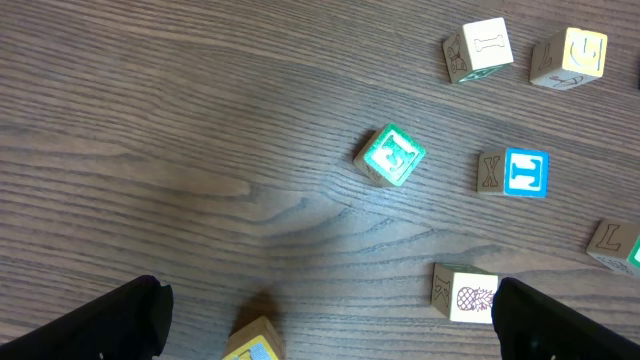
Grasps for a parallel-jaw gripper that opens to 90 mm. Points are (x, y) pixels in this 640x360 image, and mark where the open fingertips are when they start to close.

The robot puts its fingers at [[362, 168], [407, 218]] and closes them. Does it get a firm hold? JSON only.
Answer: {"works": false, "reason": "finger_hits_object"}

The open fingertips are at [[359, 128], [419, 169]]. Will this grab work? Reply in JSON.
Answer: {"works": true}

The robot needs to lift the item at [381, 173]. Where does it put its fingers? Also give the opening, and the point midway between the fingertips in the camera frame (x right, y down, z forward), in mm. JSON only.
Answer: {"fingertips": [[352, 134], [412, 183]], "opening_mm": 54, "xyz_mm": [42, -15, 225]}

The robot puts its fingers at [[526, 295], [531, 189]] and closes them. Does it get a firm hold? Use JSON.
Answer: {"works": false, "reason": "finger_hits_object"}

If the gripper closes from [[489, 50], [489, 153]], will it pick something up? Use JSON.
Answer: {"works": false, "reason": "finger_hits_object"}

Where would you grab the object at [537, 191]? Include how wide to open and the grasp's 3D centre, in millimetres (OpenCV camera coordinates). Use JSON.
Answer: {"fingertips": [[465, 145], [538, 203]], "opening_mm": 70, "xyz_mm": [131, -4, 233]}

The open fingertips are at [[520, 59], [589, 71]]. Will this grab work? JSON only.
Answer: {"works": true}

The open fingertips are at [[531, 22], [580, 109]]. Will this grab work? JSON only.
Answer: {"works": true}

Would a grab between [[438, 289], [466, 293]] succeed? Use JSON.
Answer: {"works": false, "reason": "too_narrow"}

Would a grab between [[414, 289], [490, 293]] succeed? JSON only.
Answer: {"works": true}

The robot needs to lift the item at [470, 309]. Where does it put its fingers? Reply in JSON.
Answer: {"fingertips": [[425, 246], [482, 327]]}

